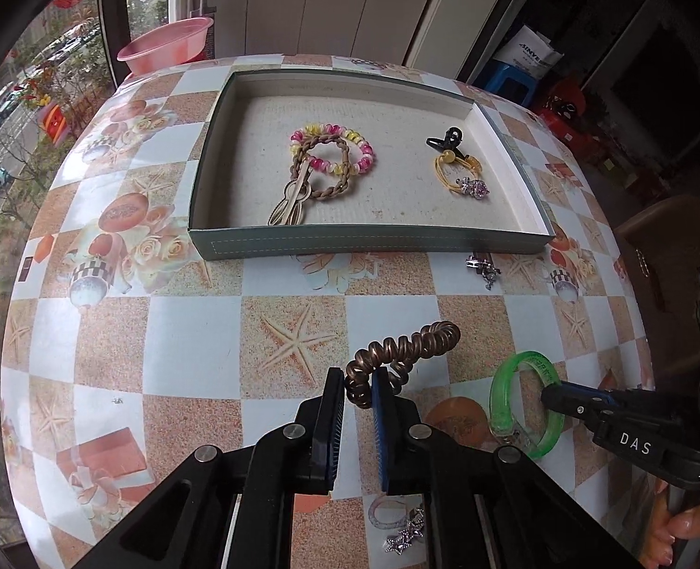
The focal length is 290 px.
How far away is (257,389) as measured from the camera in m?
0.15

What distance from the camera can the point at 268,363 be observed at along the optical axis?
160mm

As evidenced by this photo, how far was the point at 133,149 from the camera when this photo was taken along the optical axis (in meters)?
0.20

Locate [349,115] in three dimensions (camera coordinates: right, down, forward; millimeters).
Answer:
(-2, -175, 262)

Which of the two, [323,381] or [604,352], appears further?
[604,352]

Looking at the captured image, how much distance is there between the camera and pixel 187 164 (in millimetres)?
207

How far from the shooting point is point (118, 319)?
14.8 cm

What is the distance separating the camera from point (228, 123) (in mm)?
227

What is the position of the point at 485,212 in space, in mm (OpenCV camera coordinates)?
(126, -69, 243)

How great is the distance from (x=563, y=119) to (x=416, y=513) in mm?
2088

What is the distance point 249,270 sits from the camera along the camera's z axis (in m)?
0.18

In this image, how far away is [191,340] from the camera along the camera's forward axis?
155mm

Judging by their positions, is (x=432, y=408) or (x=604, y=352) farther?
(x=604, y=352)

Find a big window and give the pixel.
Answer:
(38, 99)

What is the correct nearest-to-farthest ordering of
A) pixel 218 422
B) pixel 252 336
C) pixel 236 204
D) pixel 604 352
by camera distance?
pixel 218 422, pixel 252 336, pixel 236 204, pixel 604 352

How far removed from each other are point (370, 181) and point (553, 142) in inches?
16.62

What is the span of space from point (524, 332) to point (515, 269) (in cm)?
5.9

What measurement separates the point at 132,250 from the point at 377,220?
0.19m
